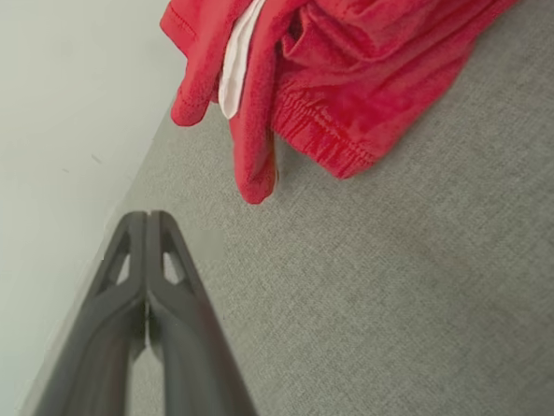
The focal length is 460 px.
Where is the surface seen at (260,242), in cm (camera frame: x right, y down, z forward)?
(-0.9, 1.7, 23.4)

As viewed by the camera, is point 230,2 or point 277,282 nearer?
point 230,2

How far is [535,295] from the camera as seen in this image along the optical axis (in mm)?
147

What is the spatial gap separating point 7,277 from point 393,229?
0.68 m

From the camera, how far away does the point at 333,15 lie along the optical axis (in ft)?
0.51

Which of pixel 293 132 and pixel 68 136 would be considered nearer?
pixel 293 132

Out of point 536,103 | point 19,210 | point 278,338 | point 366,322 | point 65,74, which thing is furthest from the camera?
point 19,210

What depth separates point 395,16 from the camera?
145 mm

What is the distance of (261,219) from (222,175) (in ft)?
0.19

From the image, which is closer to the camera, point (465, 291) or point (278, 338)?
point (465, 291)

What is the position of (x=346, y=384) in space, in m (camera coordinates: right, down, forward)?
(0.024, 0.064, 0.184)

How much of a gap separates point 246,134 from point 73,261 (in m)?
0.60

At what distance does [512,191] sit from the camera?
156 mm

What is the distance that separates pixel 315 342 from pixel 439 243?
0.06 meters

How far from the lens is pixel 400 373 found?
170 mm

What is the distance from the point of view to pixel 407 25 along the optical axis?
0.15 m

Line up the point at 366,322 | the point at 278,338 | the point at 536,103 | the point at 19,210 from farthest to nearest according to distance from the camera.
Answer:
the point at 19,210, the point at 278,338, the point at 366,322, the point at 536,103

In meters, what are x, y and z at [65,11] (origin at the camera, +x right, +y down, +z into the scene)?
(-0.240, -0.229, 0.484)

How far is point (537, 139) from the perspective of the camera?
0.15 meters

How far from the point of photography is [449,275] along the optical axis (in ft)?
0.54

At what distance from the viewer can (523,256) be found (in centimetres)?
15.1

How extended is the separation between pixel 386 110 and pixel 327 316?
8.2 cm

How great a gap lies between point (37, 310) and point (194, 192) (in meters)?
0.57
